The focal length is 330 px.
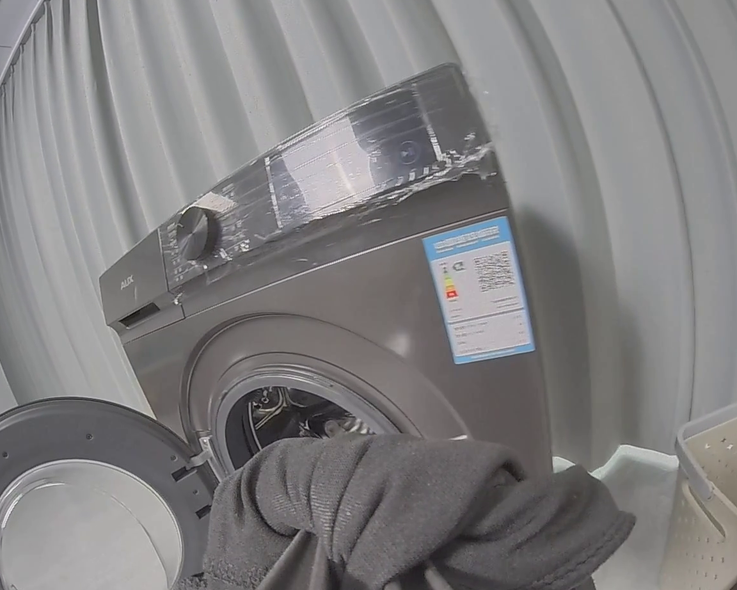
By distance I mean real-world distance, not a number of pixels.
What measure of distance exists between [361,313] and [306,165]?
0.474ft

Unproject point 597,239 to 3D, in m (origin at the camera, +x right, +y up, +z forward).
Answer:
(0.532, 0.144, 0.700)

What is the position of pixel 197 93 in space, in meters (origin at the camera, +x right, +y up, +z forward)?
(-0.522, 0.655, 0.910)

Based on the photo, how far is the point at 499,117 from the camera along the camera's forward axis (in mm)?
719

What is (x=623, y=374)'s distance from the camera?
749 millimetres

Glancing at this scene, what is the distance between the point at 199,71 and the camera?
35.05 inches

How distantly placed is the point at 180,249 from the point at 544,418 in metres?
0.413

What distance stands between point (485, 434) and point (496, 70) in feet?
2.567

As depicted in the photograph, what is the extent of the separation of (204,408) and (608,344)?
2.886ft

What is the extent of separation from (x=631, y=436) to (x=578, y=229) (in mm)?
618

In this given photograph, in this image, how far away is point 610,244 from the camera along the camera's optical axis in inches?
28.24

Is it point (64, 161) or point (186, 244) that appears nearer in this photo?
point (186, 244)

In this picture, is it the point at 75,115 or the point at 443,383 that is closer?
the point at 443,383

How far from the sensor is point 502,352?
269 millimetres

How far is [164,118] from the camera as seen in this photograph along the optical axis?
3.200 feet

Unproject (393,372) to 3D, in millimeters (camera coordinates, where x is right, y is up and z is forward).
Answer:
(24, -74, 316)

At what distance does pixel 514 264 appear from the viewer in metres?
0.253

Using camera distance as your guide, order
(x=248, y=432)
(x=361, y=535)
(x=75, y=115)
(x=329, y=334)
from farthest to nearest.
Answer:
1. (x=75, y=115)
2. (x=248, y=432)
3. (x=329, y=334)
4. (x=361, y=535)

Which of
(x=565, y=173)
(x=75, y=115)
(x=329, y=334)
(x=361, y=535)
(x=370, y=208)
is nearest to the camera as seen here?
(x=361, y=535)

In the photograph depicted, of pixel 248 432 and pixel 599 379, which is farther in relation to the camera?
pixel 599 379

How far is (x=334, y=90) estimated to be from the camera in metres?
0.805

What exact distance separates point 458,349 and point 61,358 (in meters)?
2.482

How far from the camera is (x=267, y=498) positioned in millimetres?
76
